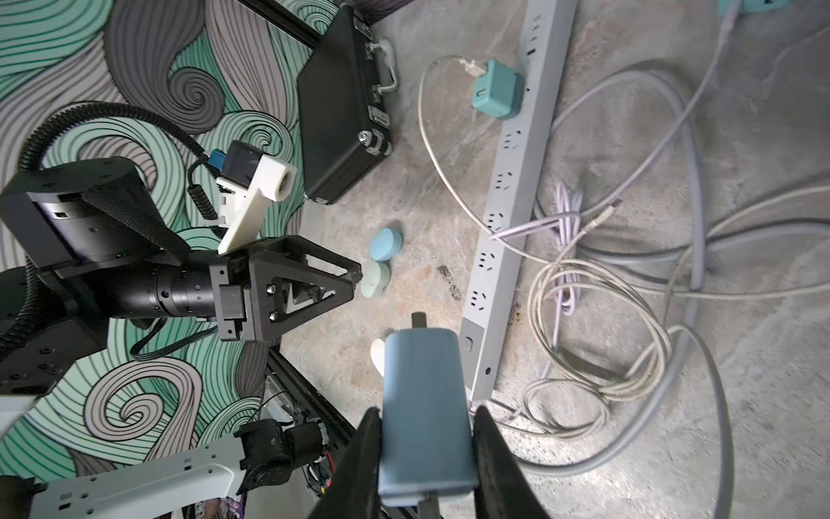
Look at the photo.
> From this photo, how wide is the teal adapter at 499,87? Reply in plain English.
For the teal adapter at 499,87, the width is 0.054 m.
> From the camera, how far is the teal adapter at 499,87? Reply in plain English.
In this image, the depth of the teal adapter at 499,87 is roughly 0.298 m.
